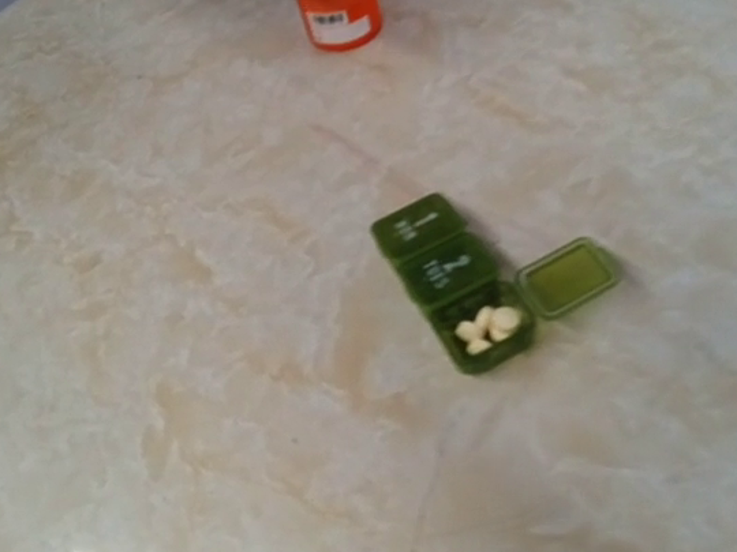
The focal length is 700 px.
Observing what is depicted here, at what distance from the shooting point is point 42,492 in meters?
0.309

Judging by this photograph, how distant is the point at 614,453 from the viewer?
0.893 feet

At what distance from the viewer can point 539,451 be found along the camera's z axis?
0.915ft

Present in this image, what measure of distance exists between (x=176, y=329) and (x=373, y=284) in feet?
0.340

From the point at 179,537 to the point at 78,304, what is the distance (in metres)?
0.154

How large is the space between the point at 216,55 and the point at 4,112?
0.598 feet

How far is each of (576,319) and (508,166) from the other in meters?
0.101

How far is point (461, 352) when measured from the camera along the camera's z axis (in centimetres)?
29.8

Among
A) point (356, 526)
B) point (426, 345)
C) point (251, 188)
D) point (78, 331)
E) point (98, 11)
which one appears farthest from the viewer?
point (98, 11)

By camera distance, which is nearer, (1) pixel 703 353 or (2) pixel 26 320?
(1) pixel 703 353

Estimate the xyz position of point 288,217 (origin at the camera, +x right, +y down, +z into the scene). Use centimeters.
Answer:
(-4.4, -3.2, 37.9)

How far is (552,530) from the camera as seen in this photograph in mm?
259

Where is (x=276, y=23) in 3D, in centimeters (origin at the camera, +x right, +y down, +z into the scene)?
(-6.7, -18.6, 49.1)

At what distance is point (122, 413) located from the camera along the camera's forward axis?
32.6 centimetres

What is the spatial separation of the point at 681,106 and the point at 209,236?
0.912 feet

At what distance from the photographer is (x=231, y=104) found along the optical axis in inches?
17.56

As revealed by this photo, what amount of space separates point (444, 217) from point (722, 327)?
137 mm

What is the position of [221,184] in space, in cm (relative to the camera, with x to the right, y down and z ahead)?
(-8.7, -5.4, 40.4)

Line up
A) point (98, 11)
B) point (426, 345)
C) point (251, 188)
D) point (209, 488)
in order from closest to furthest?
1. point (209, 488)
2. point (426, 345)
3. point (251, 188)
4. point (98, 11)

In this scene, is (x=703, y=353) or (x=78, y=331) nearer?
(x=703, y=353)

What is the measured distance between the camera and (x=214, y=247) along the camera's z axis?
376 mm

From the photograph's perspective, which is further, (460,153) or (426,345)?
(460,153)

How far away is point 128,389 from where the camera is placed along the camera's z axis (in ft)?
1.095
